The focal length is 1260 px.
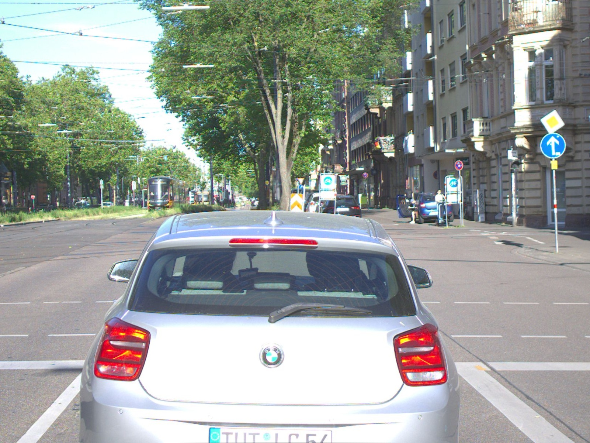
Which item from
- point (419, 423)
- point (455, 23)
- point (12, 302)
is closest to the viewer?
point (419, 423)

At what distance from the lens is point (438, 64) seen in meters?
78.7

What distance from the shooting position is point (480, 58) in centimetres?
6374

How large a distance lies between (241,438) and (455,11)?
68.4 metres

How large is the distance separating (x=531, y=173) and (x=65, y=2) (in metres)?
20.3

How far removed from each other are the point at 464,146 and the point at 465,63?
6.71m

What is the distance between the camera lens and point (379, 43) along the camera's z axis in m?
63.3

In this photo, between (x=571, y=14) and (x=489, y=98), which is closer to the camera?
(x=571, y=14)

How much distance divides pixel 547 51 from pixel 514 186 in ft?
31.5

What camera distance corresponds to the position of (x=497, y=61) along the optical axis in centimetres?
5843

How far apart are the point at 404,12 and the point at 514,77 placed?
18.7 m

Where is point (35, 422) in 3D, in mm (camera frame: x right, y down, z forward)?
(-1709, 1316, 8320)

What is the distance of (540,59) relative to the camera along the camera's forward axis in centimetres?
5015

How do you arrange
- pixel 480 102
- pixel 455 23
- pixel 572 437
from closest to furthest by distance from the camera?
pixel 572 437, pixel 480 102, pixel 455 23

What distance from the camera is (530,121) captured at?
1977 inches

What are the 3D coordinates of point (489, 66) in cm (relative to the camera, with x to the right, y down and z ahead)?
(926, -732, 6010)

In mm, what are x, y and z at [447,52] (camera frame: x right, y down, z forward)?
(9036, -9936, 74862)

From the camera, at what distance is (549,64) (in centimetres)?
4952

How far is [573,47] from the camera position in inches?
1925

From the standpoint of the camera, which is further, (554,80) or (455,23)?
(455,23)

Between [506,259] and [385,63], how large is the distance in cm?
4046

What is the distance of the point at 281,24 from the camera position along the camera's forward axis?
63.1 meters

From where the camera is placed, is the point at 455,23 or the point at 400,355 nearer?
the point at 400,355
